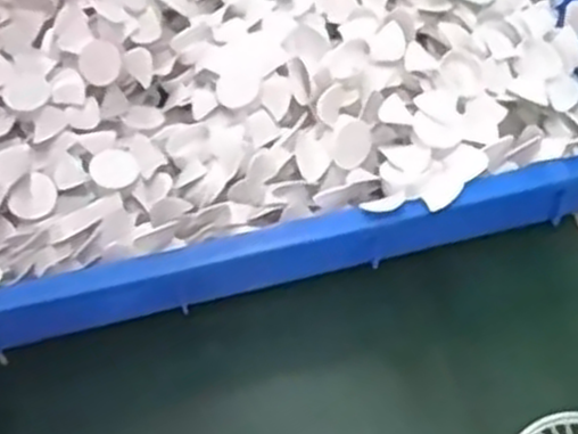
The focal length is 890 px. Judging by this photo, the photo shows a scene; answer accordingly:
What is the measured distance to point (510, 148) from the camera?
543 millimetres

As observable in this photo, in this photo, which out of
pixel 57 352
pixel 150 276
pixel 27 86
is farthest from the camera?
pixel 27 86

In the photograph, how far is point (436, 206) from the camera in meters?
0.527

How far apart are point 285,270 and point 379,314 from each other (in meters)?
0.067

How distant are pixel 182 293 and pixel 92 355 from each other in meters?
0.071

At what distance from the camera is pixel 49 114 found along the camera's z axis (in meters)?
0.636

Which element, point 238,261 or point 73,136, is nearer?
point 238,261

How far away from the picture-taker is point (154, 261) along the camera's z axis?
1.723 ft

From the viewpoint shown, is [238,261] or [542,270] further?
[542,270]

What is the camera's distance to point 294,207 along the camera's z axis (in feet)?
1.812

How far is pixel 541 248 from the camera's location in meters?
0.595

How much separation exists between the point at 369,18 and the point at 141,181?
18.9cm

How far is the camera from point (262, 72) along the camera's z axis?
60.5 cm

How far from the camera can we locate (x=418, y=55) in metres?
0.555

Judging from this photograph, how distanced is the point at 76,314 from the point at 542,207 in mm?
302

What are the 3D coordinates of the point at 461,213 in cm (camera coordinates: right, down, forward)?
(10.7, -0.2, 54.7)

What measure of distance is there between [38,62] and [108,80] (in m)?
0.059

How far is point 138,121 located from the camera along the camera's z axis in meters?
0.642

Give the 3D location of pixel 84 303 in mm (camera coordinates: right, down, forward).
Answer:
(-120, 51, 533)

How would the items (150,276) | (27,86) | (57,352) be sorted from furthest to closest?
(27,86) > (57,352) > (150,276)

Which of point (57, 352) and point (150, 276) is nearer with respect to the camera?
point (150, 276)

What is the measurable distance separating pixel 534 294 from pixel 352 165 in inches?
5.87

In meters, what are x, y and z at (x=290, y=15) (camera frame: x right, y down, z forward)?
(0.002, -0.145, 0.649)
